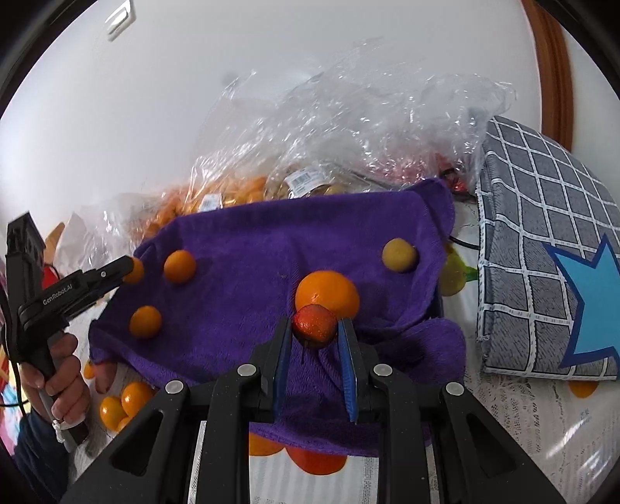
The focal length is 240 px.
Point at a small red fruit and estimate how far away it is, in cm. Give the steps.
Pixel: (315, 324)
Endpoints: (314, 304), (314, 348)
Size in pixels = 348 − 304 = 44 px
Physical size ≈ 2.2 cm
Distance from the camera = focal length × physical size ÷ size in pixels = 240 × 2.2 ÷ 44 = 12.0 cm
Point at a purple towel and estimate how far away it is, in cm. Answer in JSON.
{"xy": [252, 252], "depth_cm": 25.5}
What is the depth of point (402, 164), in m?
0.245
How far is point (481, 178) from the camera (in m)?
0.187
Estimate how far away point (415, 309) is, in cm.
13.7
